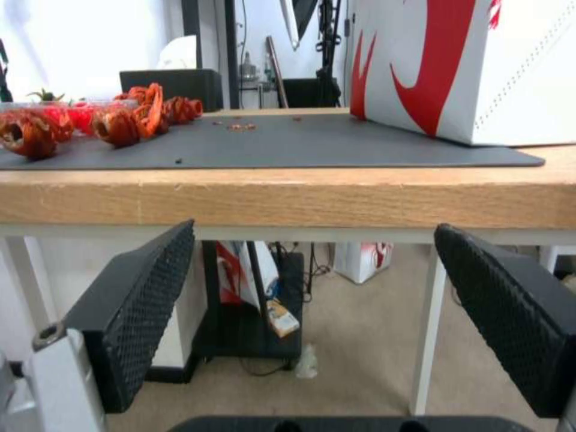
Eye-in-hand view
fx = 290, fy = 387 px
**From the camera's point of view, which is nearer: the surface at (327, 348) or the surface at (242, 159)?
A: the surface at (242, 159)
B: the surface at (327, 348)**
A

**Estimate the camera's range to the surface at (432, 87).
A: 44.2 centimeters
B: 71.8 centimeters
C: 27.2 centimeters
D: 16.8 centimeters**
C

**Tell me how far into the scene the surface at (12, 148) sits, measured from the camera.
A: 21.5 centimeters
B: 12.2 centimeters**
A

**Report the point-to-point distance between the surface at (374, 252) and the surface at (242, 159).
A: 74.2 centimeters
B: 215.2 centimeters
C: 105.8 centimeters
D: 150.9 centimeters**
D

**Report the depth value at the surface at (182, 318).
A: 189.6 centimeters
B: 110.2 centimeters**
B

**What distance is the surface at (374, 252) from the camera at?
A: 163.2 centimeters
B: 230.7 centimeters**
A

